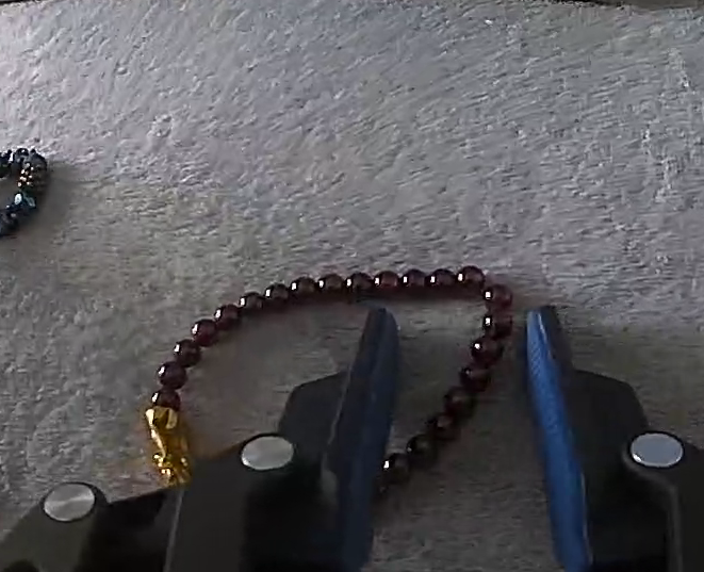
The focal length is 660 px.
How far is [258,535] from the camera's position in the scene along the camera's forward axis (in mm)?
70

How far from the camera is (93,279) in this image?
147 mm

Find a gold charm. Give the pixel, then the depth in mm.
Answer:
(172,443), 120 mm

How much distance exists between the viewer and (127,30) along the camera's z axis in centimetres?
19.3

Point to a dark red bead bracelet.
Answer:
[347,289]

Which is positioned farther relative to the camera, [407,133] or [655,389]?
[407,133]

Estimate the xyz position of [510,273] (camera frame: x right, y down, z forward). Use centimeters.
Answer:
(3.2, -0.2, 12.9)

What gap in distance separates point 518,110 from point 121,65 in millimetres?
119

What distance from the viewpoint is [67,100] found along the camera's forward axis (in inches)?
7.15

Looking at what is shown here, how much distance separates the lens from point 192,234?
148 mm

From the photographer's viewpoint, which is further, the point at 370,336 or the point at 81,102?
the point at 81,102

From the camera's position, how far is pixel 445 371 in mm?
122

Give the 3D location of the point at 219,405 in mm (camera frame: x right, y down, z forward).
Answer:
(-26, 24, 127)

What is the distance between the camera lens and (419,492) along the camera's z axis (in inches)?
4.39

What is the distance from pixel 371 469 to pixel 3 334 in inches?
4.17

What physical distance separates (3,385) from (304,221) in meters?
0.082

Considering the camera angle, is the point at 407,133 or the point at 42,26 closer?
the point at 407,133

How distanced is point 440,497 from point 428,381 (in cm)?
2.3

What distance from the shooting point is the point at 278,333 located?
0.132 meters
